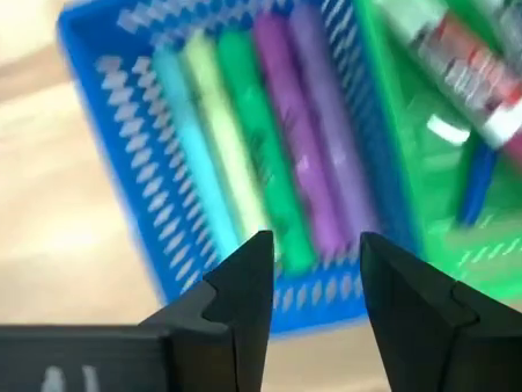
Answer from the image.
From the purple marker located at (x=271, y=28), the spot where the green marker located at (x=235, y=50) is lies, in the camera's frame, 17 mm left, 10 mm down and 1 mm forward.
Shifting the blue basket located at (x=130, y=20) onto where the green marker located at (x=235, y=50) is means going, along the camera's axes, 41 mm right, 5 mm down and 20 mm forward.
